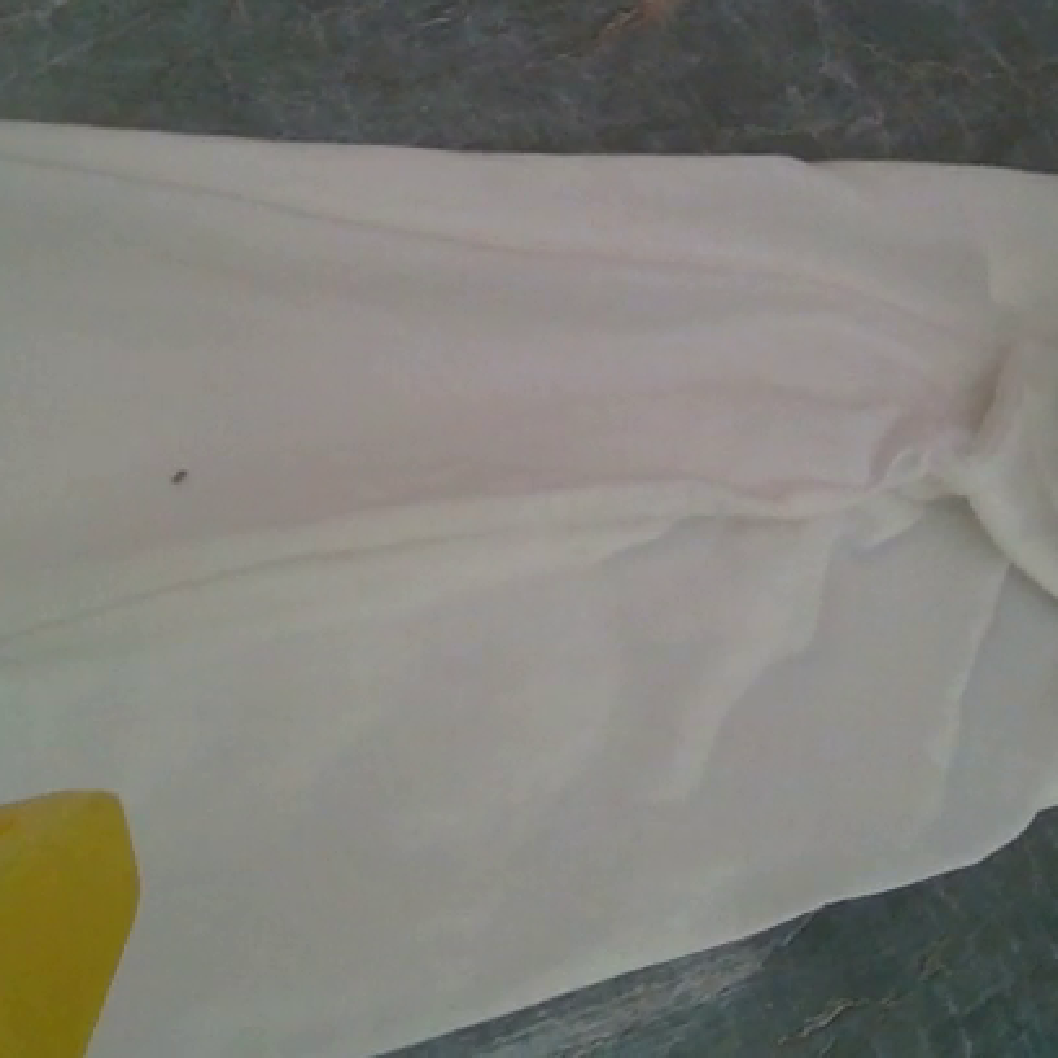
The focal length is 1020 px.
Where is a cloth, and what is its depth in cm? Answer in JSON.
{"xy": [551, 576], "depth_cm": 24.7}
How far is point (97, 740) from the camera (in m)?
0.203
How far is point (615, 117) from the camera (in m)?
0.290
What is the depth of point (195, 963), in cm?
20.2
